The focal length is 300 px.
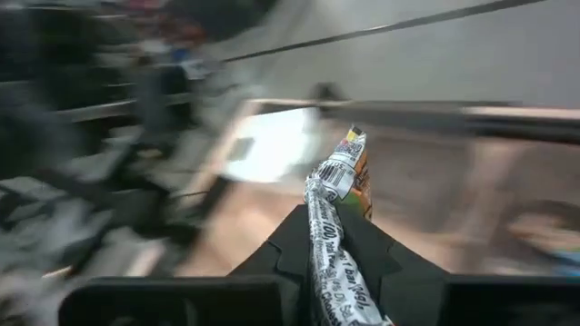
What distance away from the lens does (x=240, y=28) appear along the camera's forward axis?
14.106ft

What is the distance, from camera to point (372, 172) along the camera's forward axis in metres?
0.45

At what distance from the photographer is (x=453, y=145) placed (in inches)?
15.24

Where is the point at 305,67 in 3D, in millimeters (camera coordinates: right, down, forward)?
(144, -866, 2694)

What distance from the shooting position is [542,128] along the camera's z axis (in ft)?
1.04

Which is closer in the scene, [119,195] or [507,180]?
[507,180]

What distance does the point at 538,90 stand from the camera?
1.22 meters

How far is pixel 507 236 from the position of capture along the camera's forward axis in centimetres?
29.5

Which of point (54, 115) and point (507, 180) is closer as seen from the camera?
point (54, 115)

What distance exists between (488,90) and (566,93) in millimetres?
283

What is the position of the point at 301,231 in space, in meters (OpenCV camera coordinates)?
(0.003, 0.019, 0.082)

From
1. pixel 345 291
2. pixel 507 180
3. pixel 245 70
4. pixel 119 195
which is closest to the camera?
pixel 345 291

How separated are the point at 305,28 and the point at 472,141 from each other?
314.6 cm

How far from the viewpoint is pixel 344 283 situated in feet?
0.21

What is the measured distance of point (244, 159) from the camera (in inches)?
22.86

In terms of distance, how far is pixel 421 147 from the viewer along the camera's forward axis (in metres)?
0.42

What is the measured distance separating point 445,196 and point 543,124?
0.13 metres

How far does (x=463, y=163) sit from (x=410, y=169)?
6.6 cm

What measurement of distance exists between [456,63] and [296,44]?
1869mm

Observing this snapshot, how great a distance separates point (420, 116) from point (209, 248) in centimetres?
46.7

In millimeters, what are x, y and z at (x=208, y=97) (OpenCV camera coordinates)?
(-970, -779, 3533)

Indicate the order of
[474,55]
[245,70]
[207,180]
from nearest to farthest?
[207,180] → [474,55] → [245,70]

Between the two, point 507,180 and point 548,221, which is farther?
point 507,180
